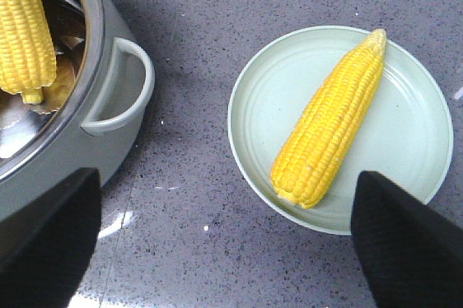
The lateral offset of the corn near x=308, y=161 from the gripper fingertips is 6.6 cm to the right.
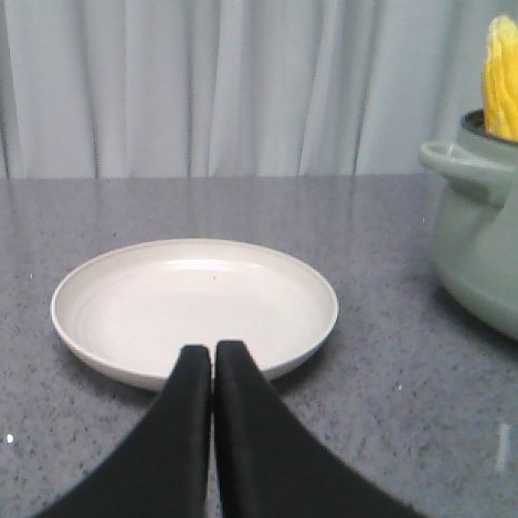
The lateral offset of the pot near x=504, y=243 from the gripper fingertips is 18.7 cm to the right.
